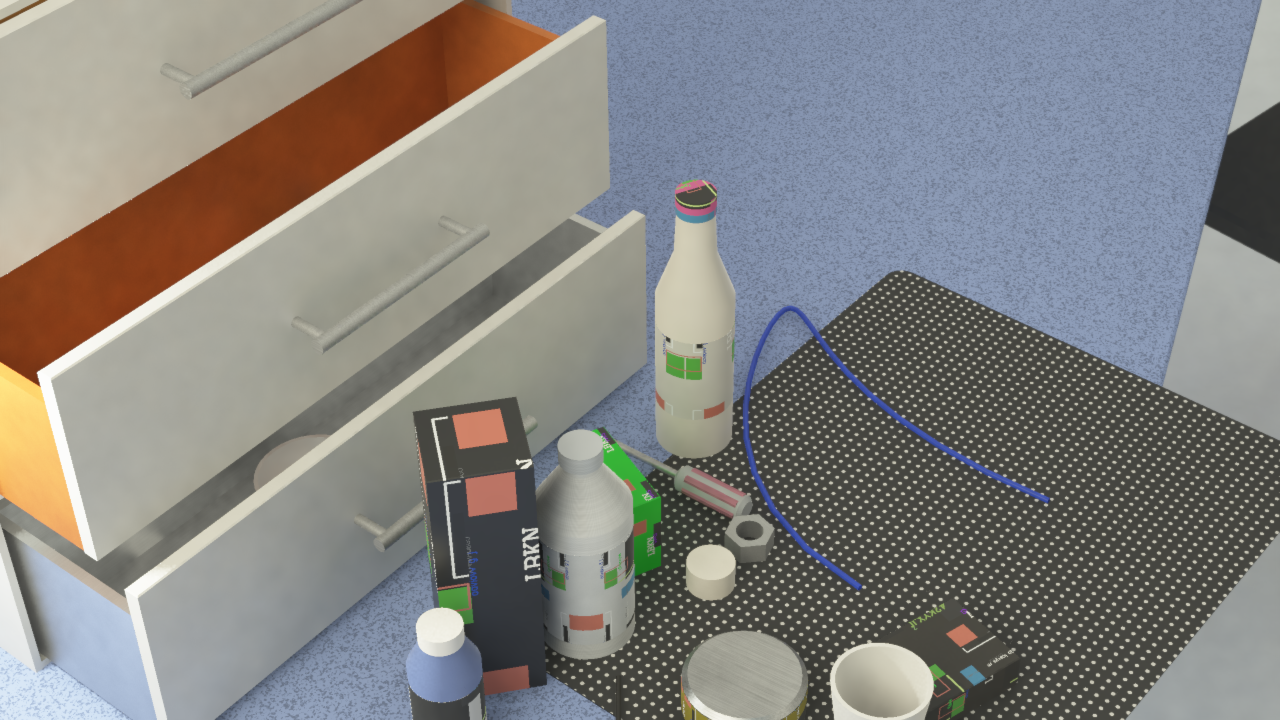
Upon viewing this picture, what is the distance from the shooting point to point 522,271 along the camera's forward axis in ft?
5.494

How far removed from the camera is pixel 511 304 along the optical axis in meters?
1.470

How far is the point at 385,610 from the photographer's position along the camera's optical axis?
4.766 ft

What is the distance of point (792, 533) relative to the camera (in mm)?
1501

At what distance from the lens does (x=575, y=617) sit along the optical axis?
1.387 metres

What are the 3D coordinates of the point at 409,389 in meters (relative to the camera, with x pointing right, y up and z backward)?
(-0.159, -0.020, -1.398)

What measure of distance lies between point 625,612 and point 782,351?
34.8cm

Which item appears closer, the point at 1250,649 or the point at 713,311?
the point at 713,311

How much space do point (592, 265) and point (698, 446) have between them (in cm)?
16.5

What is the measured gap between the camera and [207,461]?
51.47 inches

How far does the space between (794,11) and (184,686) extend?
106.0cm

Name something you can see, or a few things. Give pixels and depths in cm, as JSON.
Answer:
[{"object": "nut", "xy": [753, 530], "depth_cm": 149.9}]

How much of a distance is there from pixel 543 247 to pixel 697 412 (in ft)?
0.672

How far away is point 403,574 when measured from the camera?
1480 mm

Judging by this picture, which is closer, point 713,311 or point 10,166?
point 10,166

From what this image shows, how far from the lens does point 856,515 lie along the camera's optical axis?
59.85 inches

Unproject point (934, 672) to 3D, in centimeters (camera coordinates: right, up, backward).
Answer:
(19.8, -21.0, -136.4)

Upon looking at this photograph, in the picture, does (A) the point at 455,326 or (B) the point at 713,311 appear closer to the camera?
(B) the point at 713,311
